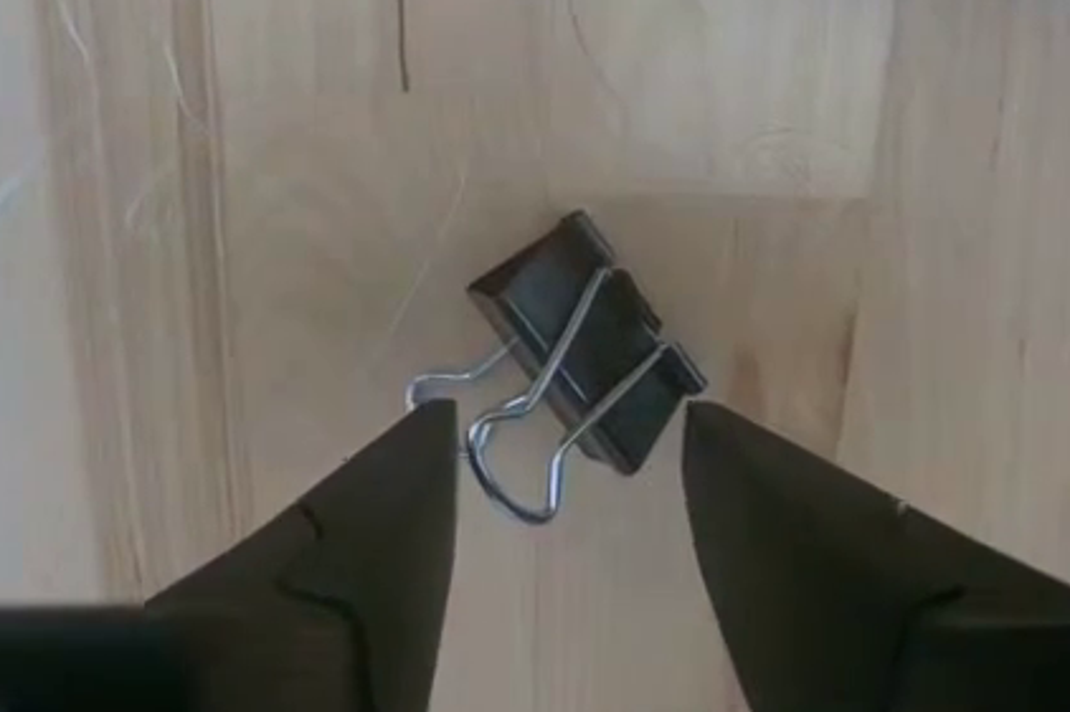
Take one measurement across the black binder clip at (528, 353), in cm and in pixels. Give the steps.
Physical span: about 3.1 cm
Edges: (478, 282), (606, 461)
Span in the image = sqrt((606 - 478)^2 + (461 - 282)^2) = 220 px
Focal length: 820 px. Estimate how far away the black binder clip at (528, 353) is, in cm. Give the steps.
Distance from the camera = focal length * physical span / span in the image = 820 * 3.1 / 220 = 11.6 cm
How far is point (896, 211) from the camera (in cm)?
11.5
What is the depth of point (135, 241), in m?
0.11
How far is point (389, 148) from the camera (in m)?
0.11
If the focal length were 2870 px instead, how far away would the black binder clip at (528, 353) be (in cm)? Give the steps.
Distance from the camera = focal length * physical span / span in the image = 2870 * 3.1 / 220 = 40.4 cm
